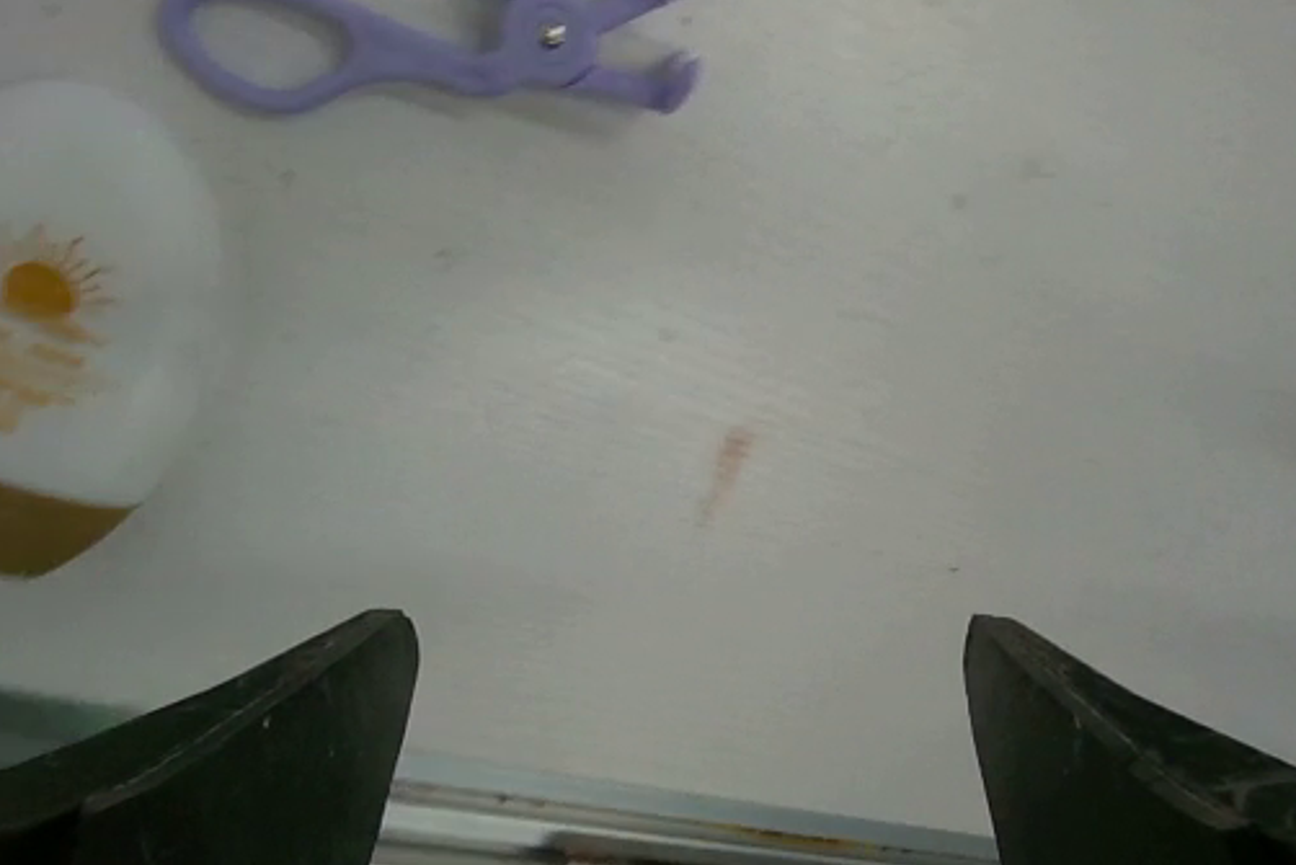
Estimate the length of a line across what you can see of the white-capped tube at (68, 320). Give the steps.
Actual size ≈ 9.4 cm
Edge pixels: (68, 83), (68, 561)
Apparent size = 561 − 83 = 478 px
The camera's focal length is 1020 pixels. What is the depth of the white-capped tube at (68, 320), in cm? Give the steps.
Distance = focal length × actual size / apparent size = 1020 × 9.4 / 478 = 20.1 cm
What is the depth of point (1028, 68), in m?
0.239
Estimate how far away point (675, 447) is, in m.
0.259
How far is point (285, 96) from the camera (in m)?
0.199
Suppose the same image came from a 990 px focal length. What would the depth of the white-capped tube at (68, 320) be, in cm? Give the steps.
Distance = focal length × actual size / apparent size = 990 × 9.4 / 478 = 19.5 cm
